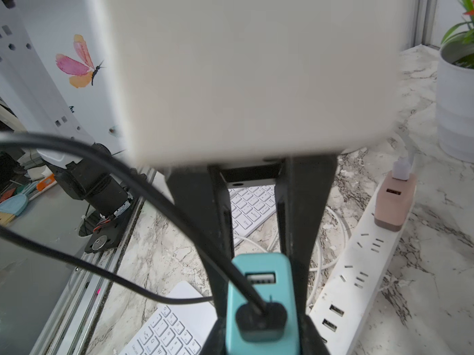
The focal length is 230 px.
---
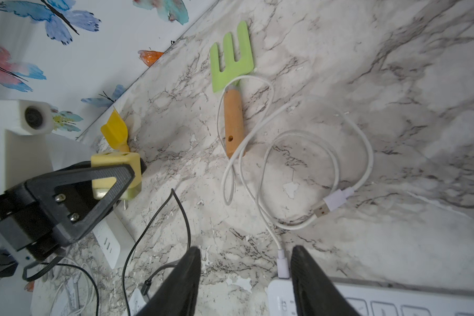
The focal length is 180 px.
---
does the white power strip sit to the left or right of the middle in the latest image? left
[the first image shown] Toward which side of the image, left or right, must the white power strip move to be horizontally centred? left
